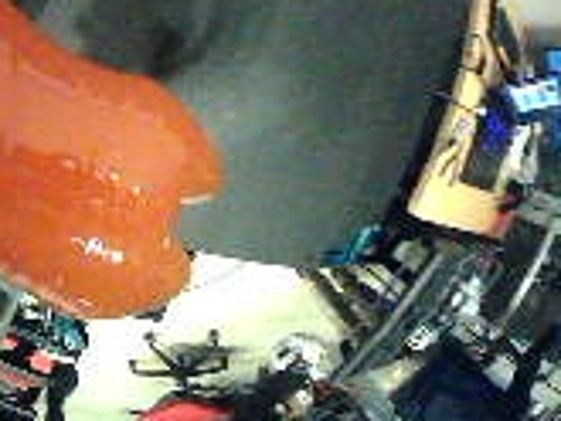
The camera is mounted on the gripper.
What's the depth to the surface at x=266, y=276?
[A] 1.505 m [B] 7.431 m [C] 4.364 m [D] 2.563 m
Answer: A
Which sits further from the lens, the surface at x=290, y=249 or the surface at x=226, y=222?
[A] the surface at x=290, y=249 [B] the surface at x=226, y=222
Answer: A
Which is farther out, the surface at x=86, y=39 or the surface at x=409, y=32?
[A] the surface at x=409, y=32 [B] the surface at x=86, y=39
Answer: A
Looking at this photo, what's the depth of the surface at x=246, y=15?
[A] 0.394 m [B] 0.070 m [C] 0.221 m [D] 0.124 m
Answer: C
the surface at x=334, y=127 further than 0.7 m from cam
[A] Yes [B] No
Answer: B
